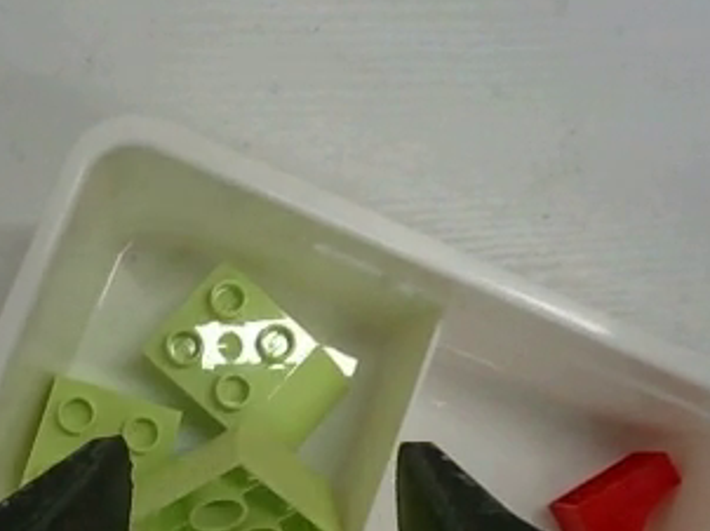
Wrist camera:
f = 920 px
### For my lab report, what is the width of the green block at x=245, y=360? No need to be exact. Spell it out.
three centimetres

### How long does the green block at x=245, y=360 measure from end to end? No need to be exact. Spell it out.
four centimetres

